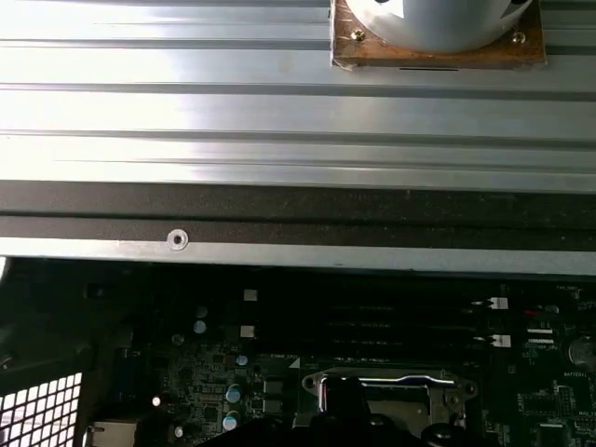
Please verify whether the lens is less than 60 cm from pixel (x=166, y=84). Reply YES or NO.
YES

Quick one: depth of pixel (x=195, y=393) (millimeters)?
roughly 219 mm

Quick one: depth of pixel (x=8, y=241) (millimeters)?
roughly 87 mm

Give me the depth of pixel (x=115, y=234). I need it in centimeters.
roughly 8.6 cm

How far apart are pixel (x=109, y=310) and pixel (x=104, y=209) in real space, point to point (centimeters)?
roughly 9.6 cm

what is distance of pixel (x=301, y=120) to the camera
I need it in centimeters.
roughly 27.6 cm

